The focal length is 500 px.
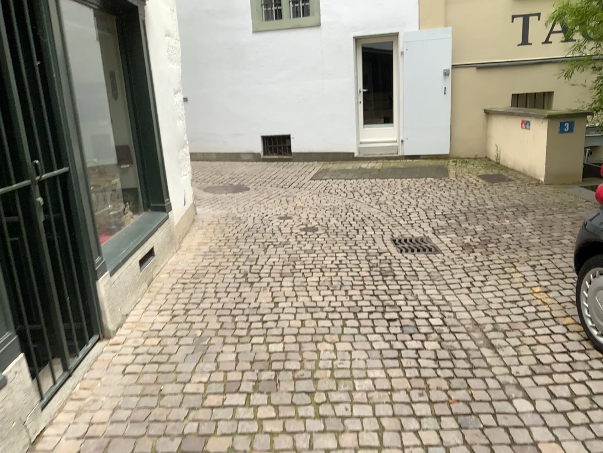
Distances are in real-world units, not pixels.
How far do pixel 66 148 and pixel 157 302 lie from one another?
1.33 m

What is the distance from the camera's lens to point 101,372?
2.72m

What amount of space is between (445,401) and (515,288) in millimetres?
1600

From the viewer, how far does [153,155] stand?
15.2 ft

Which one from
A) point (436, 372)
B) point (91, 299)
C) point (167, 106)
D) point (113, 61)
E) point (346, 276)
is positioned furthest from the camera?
point (167, 106)

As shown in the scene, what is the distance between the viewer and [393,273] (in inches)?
162

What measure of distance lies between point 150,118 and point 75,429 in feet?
9.80

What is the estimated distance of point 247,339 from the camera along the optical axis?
3070 millimetres

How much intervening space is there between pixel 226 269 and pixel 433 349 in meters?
2.05

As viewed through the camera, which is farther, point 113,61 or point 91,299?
point 113,61

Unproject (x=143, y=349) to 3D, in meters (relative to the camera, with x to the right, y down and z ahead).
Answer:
(-0.90, 0.72, 2.98)

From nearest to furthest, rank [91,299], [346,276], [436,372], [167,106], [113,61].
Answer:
[436,372] < [91,299] < [346,276] < [113,61] < [167,106]

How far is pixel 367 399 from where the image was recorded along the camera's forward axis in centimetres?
244

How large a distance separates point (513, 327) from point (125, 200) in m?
3.45

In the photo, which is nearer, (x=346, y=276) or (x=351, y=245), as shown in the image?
(x=346, y=276)

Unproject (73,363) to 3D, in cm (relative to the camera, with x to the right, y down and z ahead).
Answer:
(-123, 75, 277)

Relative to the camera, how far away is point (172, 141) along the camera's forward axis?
15.8 feet

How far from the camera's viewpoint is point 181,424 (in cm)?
229

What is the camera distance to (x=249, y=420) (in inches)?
90.9

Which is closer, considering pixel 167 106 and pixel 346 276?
pixel 346 276

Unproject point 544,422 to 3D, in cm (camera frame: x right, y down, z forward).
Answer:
(111, 87, 225)

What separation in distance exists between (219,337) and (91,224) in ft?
3.41

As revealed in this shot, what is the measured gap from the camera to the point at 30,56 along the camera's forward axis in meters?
2.56
